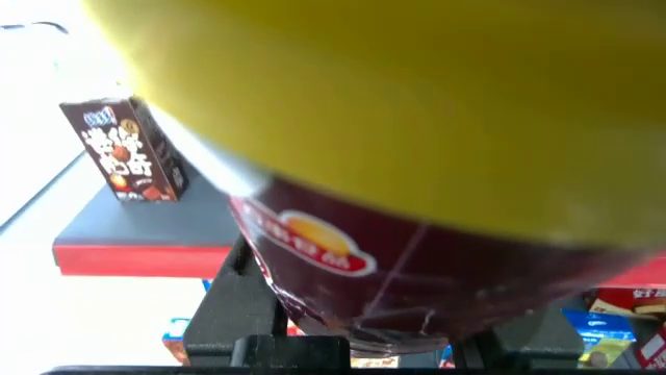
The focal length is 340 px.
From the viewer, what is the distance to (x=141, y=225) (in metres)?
0.427

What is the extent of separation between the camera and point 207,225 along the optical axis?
418mm

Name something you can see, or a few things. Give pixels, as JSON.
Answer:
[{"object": "can", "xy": [415, 156]}]

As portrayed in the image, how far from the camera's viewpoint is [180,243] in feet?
1.313

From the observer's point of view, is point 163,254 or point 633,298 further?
point 633,298

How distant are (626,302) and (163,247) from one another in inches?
32.96

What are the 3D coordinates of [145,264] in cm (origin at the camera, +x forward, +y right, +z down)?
(40.7, -22.4, 8.7)

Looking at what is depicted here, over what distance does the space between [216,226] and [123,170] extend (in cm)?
14.0

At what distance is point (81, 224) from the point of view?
42.9 cm

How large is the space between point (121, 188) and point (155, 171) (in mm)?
67

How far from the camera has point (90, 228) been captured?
424 millimetres

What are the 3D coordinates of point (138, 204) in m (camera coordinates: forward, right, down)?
(0.457, -0.260, 0.019)

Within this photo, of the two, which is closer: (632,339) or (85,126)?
(85,126)

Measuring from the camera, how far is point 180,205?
449mm

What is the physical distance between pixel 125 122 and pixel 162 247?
14.7 cm

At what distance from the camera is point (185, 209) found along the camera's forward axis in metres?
0.443

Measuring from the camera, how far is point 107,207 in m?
0.453
